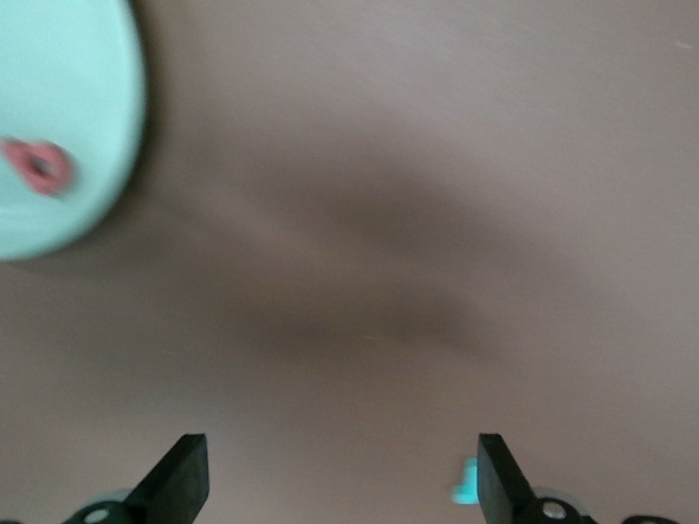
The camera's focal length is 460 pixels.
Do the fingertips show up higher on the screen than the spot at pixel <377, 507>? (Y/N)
Y.

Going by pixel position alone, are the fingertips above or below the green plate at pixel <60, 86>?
Below.

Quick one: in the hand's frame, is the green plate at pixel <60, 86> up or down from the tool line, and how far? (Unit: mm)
147 millimetres up.

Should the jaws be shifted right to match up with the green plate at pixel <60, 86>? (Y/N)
N.

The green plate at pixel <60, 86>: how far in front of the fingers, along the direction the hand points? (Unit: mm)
Around 75 millimetres.

